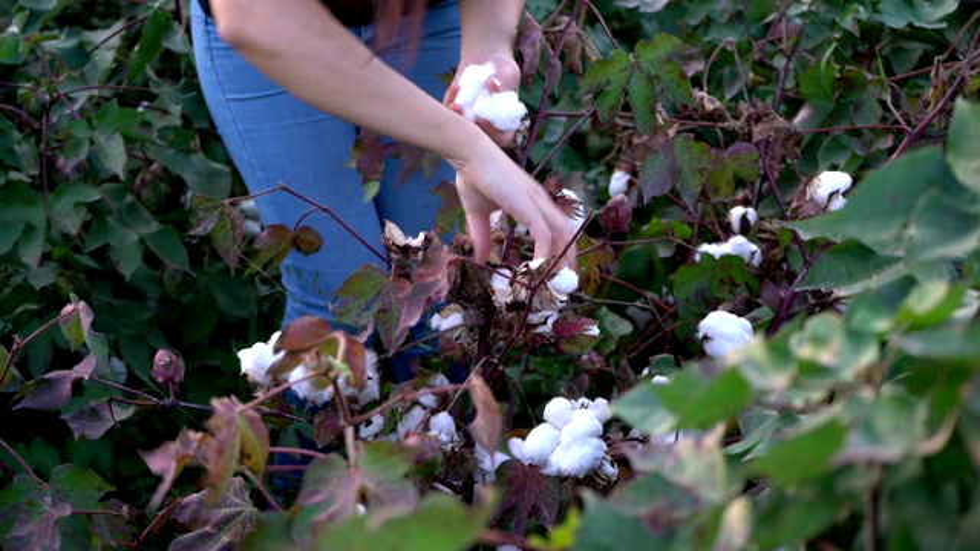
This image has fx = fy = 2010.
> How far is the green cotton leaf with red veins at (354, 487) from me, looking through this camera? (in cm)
164
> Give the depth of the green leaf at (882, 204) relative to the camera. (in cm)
154
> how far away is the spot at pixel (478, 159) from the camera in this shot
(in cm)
206
